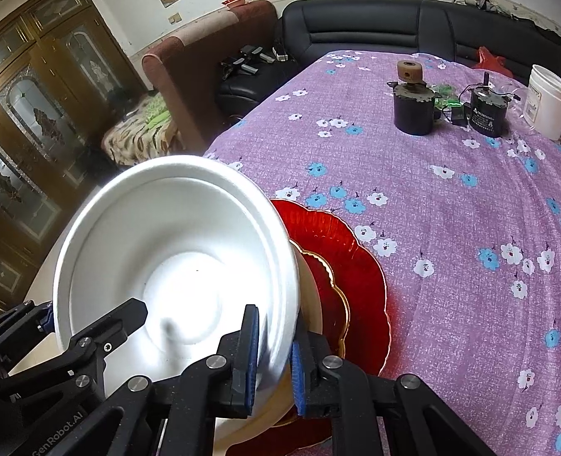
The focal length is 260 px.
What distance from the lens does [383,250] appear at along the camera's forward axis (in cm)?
21.3

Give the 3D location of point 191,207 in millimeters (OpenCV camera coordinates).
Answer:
(-52, -12, 143)

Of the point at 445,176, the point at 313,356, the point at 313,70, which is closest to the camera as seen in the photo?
the point at 313,356

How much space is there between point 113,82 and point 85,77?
0.377m

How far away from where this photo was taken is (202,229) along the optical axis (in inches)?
5.85

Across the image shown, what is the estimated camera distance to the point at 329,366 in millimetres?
73

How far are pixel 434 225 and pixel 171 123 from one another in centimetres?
158.1

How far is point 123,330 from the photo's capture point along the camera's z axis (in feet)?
0.362

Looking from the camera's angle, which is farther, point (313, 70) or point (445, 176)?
point (313, 70)

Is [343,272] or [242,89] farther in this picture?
[242,89]

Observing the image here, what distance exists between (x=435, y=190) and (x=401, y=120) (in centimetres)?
11.6

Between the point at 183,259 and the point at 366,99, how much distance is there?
37.1cm

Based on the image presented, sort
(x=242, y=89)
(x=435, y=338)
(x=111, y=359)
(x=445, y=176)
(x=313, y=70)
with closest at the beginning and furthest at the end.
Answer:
(x=111, y=359) < (x=435, y=338) < (x=445, y=176) < (x=313, y=70) < (x=242, y=89)

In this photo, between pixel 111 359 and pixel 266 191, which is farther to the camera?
pixel 266 191

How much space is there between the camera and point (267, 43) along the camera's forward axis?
1.339 metres

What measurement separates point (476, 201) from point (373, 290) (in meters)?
0.170

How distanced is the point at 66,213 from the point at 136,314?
3092mm

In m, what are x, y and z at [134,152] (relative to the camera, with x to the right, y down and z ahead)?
(-1.180, -0.638, 1.772)

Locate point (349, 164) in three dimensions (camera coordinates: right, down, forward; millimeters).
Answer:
(80, -74, 284)

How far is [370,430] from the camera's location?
0.044m

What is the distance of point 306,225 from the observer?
20.3cm

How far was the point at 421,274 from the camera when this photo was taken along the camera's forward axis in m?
0.190

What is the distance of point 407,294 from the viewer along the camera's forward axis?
185mm
